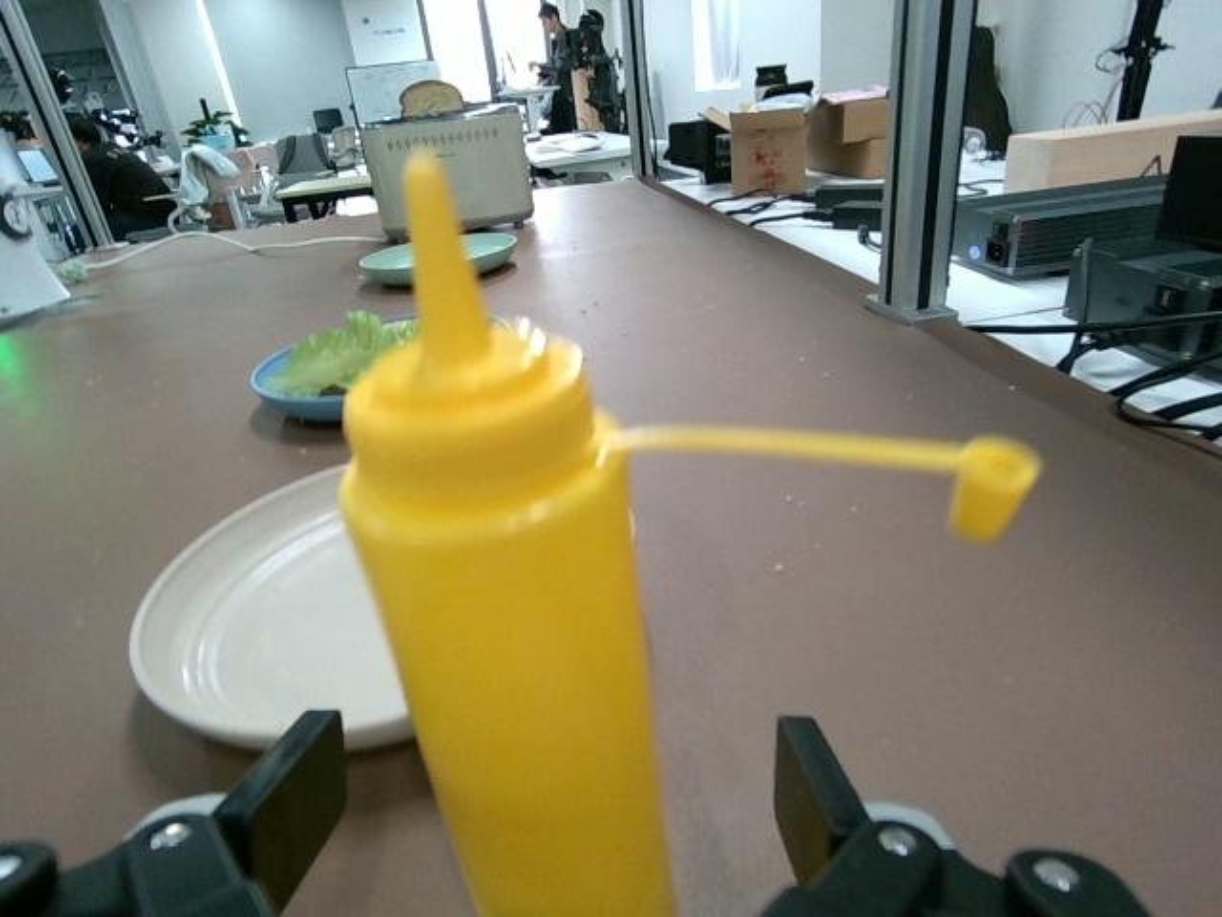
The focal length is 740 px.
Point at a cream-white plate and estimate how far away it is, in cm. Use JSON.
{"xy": [256, 631], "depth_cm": 29.7}
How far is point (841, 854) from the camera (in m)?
0.102
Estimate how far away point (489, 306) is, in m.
0.761
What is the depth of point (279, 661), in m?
0.279
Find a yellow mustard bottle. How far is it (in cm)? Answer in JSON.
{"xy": [485, 486], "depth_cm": 10.1}
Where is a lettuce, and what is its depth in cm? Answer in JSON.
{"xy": [329, 362], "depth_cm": 51.7}
